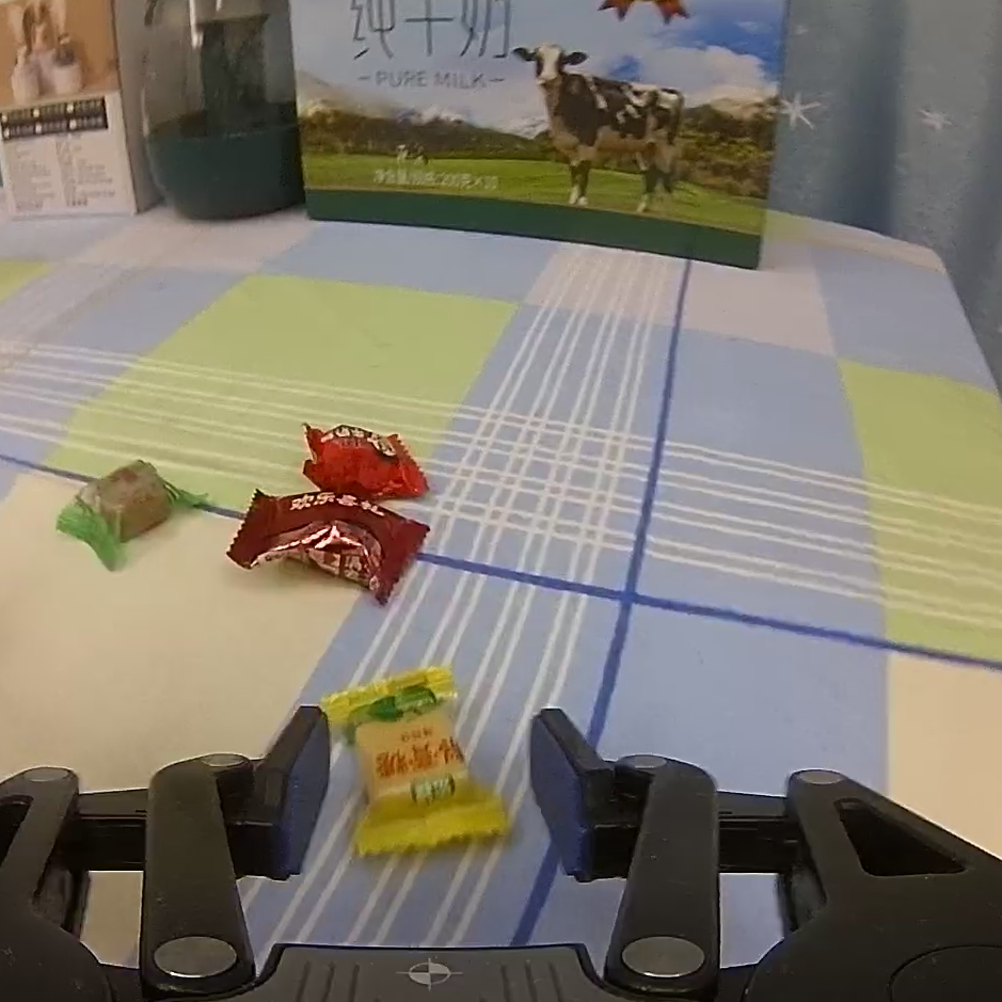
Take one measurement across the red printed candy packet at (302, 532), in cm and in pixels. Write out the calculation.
True size ≈ 5.0 cm
Edge pixels: (245, 517), (409, 560)
Apparent size = √((409 − 245)² + (560 − 517)²) = 170 px
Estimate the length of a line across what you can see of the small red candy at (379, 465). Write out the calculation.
True size ≈ 3.6 cm
Edge pixels: (311, 452), (423, 475)
Apparent size = √((423 − 311)² + (475 − 452)²) = 114 px
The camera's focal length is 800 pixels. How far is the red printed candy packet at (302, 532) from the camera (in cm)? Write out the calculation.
Depth = focal length × true size ÷ apparent size = 800 × 5.0 ÷ 170 = 23.5 cm
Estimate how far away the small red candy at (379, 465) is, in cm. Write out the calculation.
Depth = focal length × true size ÷ apparent size = 800 × 3.6 ÷ 114 = 25.3 cm
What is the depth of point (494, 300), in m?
0.36
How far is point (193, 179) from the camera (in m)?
0.46
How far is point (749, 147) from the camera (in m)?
0.36
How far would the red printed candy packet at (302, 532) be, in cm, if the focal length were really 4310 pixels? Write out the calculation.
Depth = focal length × true size ÷ apparent size = 4310 × 5.0 ÷ 170 = 126.8 cm
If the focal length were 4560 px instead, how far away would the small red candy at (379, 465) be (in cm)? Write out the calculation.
Depth = focal length × true size ÷ apparent size = 4560 × 3.6 ÷ 114 = 144.0 cm
